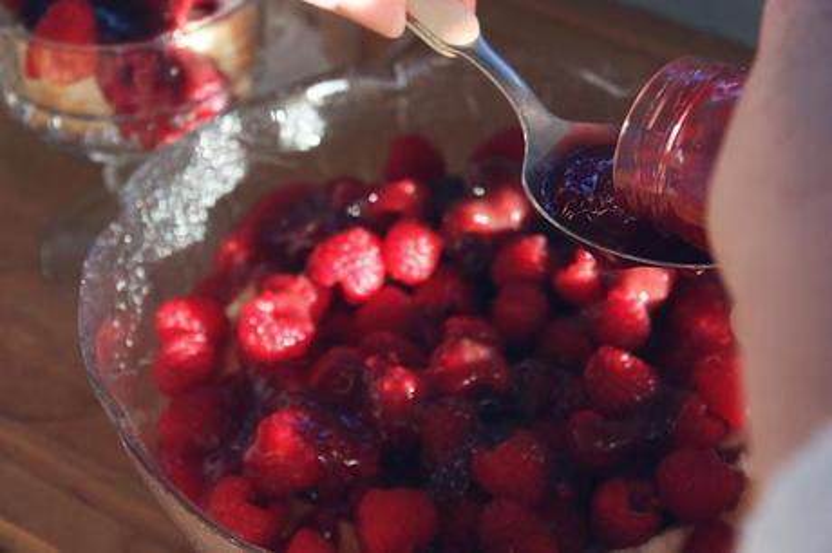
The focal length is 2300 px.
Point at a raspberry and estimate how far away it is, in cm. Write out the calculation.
Location: (699, 485)
Opposite edges: (657, 478), (740, 492)
Size in the image = √((740 - 657)² + (492 - 478)²) = 84 px
Actual size ≈ 2.1 cm
Depth = focal length · actual size / size in the image = 2300 · 2.1 / 84 = 57.5 cm
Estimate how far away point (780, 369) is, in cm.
42.6
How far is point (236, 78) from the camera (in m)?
0.72
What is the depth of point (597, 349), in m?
0.61
